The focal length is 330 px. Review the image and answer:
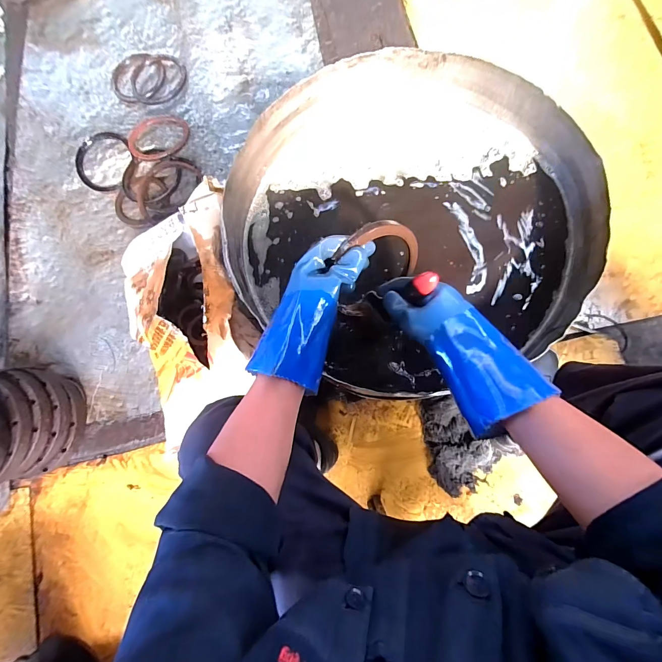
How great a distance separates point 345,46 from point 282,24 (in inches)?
7.60

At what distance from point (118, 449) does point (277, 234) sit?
2.063 feet

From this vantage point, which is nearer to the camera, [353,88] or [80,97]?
[353,88]

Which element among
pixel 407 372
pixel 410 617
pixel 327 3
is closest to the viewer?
pixel 410 617

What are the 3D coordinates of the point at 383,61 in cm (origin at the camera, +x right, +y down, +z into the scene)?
(8.5, -43.6, 53.9)

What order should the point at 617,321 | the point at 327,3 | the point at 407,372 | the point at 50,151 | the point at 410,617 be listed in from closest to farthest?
1. the point at 410,617
2. the point at 407,372
3. the point at 617,321
4. the point at 50,151
5. the point at 327,3

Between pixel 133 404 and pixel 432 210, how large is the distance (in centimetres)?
77.1

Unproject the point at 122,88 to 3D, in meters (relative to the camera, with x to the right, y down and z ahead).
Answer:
(-0.593, -0.690, 0.948)

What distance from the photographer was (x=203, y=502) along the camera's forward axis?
28.3cm

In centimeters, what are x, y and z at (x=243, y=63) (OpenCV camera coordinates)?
(-24.6, -75.5, 94.0)

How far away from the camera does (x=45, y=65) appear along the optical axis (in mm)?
929

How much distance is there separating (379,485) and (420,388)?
1.207ft

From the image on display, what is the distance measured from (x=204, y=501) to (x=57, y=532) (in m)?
0.804

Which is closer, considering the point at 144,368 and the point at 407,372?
the point at 407,372

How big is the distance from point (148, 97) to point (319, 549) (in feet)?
3.881

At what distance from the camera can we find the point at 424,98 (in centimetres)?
58.0

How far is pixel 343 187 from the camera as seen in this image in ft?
1.935

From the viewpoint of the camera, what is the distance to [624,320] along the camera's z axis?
790 millimetres

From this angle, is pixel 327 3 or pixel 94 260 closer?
pixel 94 260

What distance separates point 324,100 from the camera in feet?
1.812

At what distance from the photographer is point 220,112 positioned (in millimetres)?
913

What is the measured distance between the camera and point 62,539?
78.3cm

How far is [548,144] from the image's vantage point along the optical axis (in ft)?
1.825
